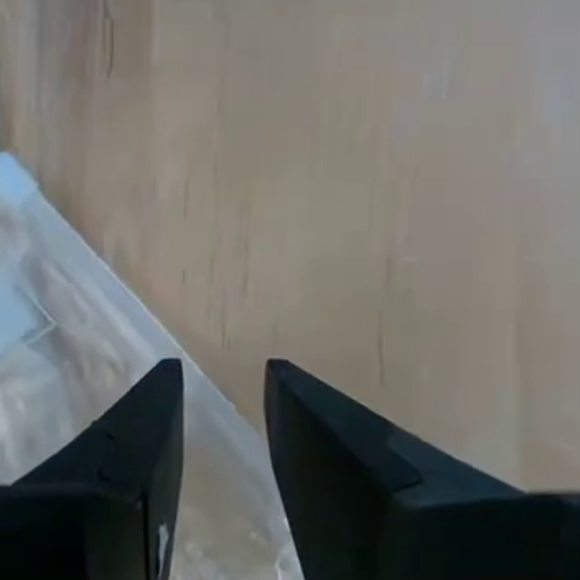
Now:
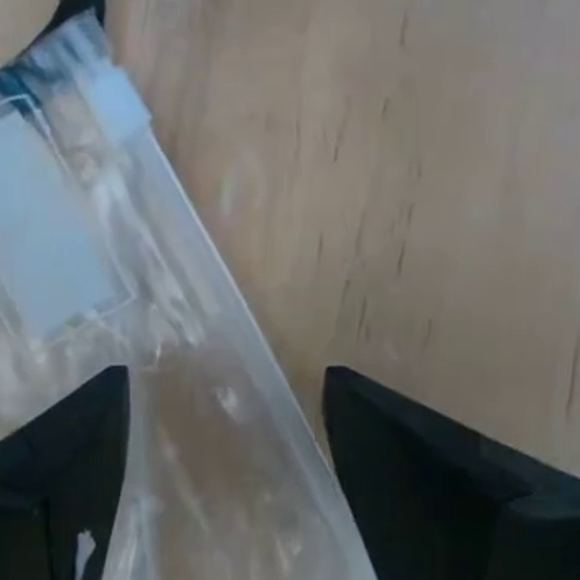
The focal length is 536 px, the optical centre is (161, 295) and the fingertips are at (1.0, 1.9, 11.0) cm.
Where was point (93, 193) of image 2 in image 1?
[5, 251]
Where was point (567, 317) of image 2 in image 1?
[369, 310]
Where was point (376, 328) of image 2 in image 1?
[235, 339]
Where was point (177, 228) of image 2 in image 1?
[79, 264]
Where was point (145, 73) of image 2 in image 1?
[34, 153]
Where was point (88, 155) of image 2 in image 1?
out of view
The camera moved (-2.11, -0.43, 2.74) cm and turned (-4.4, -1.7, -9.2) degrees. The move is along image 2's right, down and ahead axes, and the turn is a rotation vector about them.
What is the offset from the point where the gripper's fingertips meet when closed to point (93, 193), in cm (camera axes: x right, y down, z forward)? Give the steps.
In image 1: (5, 251)
Lens distortion: small
Corrected for the turn = (5, 251) rotated by (4.4, 1.7, 9.2) degrees = (33, 187)
Parallax in x = 33 − 93 = -60 px
Pixels from centre = 33 − 161 = -128 px
Depth = (focal length × move right − pixels from centre × move ahead) ÷ parallax = (536 × (-2.11) − (-128) × 2.74) ÷ (-60) = (-1130.96 − (-350.72)) ÷ (-60) = -780.24 ÷ (-60) = 13.0 cm
Right of the camera = (x − centre x) × depth ÷ focal length = (93 − 161) × 13.0 ÷ 536 = -1.6 cm
Down from the camera = (y − centre y) × depth ÷ focal length = (193 − 295) × 13.0 ÷ 536 = -2.5 cm
From the fingertips = (right, down, depth) − fingertips = (-1.6, -2.5, 13.0) − (1.0, 1.9, 11.0) = (-2.6, -4.4, 2.0) cm
Would the fingertips close on that exact spot? no
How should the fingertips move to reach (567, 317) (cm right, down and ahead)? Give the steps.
In image 1: (369, 310)
Lens distortion: small
Corrected for the turn = (369, 310) rotated by (4.4, 1.7, 9.2) degrees = (385, 304)
Parallax in x = 385 − 567 = -182 px
Pixels from centre = 385 − 161 = 224 px
Depth = (focal length × move right − pixels from centre × move ahead) ÷ parallax = (536 × (-2.11) − 224 × 2.74) ÷ (-182) = (-1130.96 − 613.76) ÷ (-182) = -1744.72 ÷ (-182) = 9.6 cm
Right of the camera ≈ 7.4 cm
Down from the camera ≈ 0.4 cm
From the fingertips = (right, down, depth) − fingertips = (7.4, 0.4, 9.6) − (1.0, 1.9, 11.0) = (6.4, -1.5, -1.4) cm
Would the fingertips close on that exact spot? no
